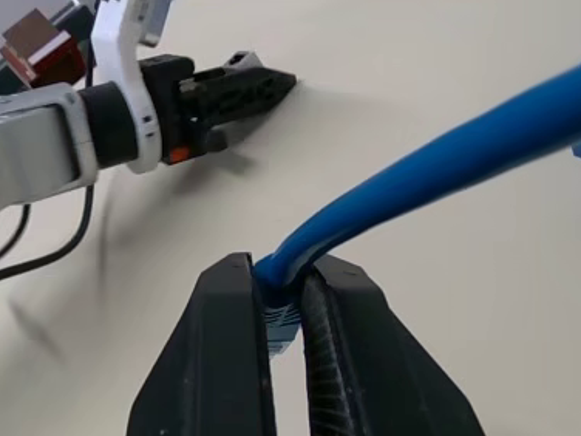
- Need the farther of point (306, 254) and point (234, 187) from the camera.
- Point (234, 187)
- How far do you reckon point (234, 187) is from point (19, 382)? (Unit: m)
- 0.161 meters
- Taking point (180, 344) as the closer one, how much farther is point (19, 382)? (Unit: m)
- 0.243 meters
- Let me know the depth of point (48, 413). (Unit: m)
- 0.287 meters
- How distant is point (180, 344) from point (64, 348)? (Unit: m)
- 0.275 meters
